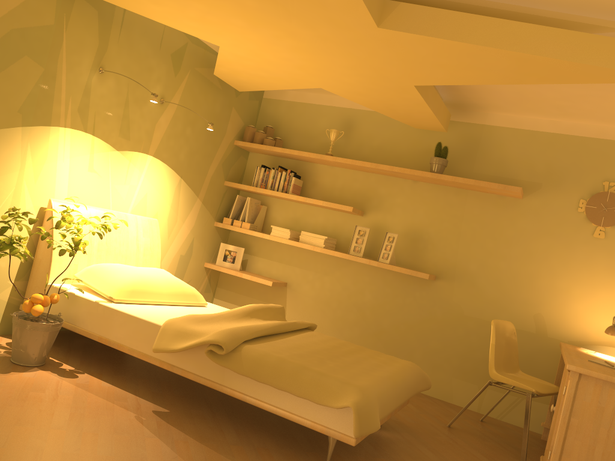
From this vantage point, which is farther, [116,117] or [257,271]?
[257,271]

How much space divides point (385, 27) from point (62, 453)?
2.41 metres

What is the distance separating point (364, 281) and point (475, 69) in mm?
2261

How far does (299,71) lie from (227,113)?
134 cm

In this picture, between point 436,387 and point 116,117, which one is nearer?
point 116,117

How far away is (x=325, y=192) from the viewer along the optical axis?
4969 millimetres

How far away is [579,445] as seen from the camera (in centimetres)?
266

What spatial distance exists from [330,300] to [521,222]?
1.76 meters

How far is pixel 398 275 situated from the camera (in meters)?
4.61

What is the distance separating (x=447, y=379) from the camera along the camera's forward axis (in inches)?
171

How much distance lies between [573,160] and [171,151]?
3.18 metres

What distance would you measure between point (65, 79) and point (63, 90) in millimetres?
70

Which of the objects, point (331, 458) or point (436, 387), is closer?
point (331, 458)

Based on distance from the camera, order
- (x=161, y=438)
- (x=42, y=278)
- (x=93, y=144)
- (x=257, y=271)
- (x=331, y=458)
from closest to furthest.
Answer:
(x=161, y=438) < (x=331, y=458) < (x=42, y=278) < (x=93, y=144) < (x=257, y=271)

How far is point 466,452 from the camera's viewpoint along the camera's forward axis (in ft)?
10.5

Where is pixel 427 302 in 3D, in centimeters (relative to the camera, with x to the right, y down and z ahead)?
(101, 60, 448)

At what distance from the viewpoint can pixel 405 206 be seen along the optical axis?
4648 mm

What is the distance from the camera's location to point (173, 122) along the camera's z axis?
4278 mm

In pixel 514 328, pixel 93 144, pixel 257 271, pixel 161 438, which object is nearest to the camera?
pixel 161 438

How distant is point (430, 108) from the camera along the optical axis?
3.87m

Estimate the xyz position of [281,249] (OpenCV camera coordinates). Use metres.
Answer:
(-0.25, 0.18, 5.09)

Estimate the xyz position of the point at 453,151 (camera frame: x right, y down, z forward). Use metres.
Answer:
(1.24, -0.67, 4.53)

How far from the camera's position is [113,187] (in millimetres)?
3858
